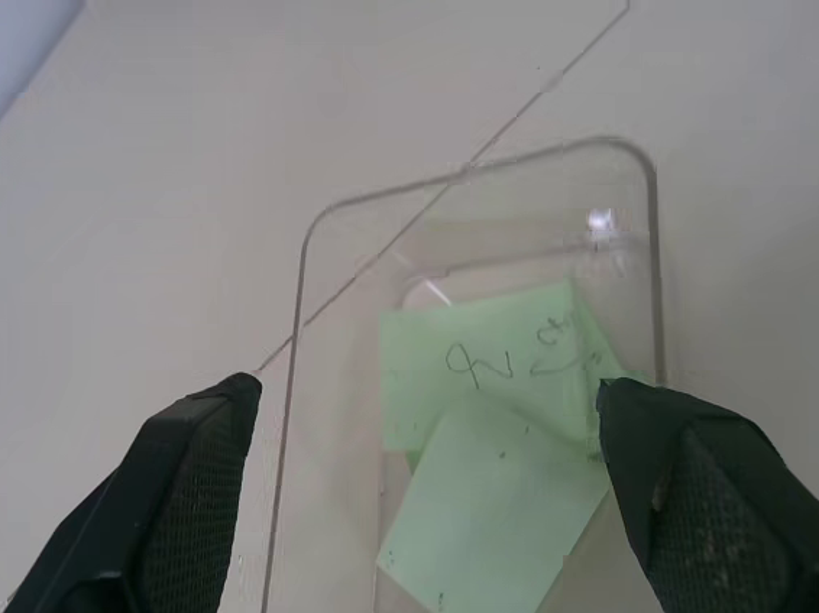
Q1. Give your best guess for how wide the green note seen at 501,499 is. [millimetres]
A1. About 51 mm.

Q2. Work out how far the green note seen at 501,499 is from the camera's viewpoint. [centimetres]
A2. About 16.1 cm.

